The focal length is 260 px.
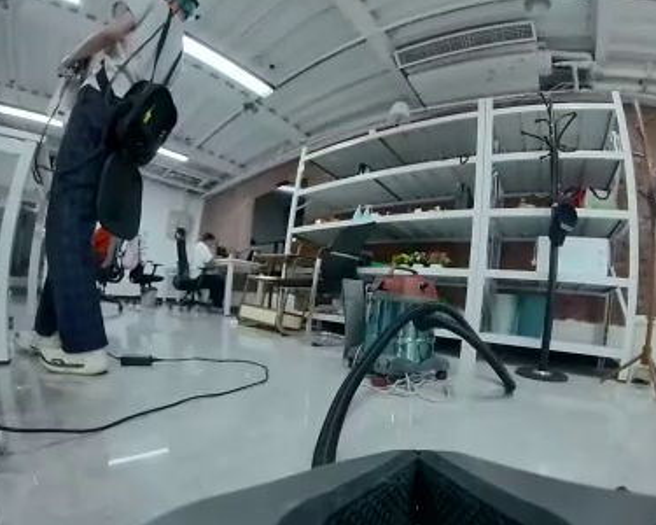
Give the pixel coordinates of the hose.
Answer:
(350, 384)

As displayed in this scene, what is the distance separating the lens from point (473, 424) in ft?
1.739

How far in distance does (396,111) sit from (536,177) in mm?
1430

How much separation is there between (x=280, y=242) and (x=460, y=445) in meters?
3.448

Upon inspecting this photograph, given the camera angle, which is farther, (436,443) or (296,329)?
(296,329)

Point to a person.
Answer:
(86, 217)

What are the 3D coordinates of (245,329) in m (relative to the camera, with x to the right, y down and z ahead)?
(-0.748, 0.572, 2.378)

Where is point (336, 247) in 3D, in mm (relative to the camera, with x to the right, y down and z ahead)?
(71, -128, 2321)

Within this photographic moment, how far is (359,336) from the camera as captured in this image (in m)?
1.188

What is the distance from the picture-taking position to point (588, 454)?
28.8cm

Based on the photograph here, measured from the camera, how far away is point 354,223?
241.9 centimetres

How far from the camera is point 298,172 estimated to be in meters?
3.173

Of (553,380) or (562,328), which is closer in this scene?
(553,380)

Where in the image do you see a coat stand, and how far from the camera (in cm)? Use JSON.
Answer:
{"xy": [550, 300], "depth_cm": 107.9}

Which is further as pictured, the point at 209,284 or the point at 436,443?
the point at 209,284

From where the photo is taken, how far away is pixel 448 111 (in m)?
2.665

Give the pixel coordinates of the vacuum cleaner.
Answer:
[401, 328]

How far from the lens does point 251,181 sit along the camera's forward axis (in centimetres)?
552.4

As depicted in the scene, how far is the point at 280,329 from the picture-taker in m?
2.182

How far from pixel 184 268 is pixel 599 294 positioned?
5070 mm

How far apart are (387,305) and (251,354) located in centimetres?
79.3
